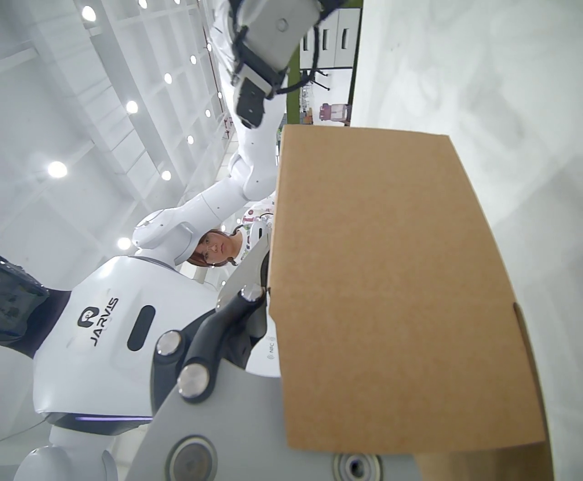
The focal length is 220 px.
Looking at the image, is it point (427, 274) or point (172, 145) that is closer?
point (427, 274)

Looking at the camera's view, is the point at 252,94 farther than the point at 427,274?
Yes

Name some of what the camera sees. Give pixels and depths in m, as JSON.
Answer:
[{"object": "carton", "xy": [391, 296], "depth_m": 0.057}]

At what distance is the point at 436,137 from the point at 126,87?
582.6 cm

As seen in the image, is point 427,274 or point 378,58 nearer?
point 427,274

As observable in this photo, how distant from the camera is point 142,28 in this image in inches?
158.03

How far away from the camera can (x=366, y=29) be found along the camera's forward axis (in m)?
0.365

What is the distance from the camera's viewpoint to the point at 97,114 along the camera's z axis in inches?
142.88

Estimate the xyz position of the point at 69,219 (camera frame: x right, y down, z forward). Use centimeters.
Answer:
(-370.4, -17.4, 346.8)

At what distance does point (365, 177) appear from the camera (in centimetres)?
8.2

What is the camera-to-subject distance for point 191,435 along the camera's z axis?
4.7 centimetres

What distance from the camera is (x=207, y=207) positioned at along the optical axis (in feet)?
1.668

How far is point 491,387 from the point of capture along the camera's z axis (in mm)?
47

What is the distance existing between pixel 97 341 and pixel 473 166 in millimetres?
484

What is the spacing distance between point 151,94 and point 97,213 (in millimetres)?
2782

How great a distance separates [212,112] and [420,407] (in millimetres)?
7917

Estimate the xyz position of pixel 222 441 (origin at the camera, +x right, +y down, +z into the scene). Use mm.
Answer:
(-15, 49, 46)

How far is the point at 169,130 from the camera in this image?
5151 mm
